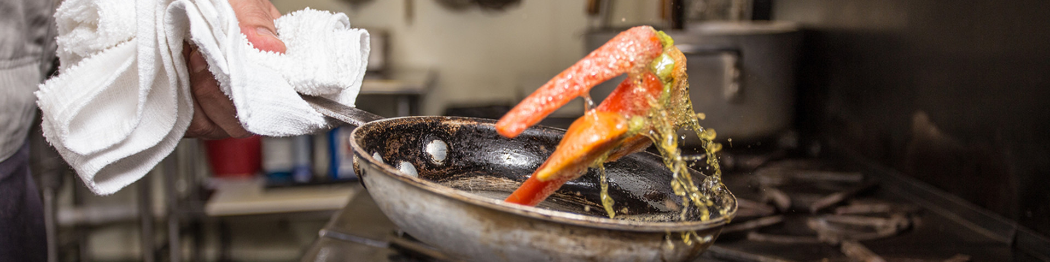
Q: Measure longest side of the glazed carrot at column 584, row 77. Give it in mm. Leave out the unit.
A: 116
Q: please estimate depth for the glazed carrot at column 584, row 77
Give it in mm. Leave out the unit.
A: 432
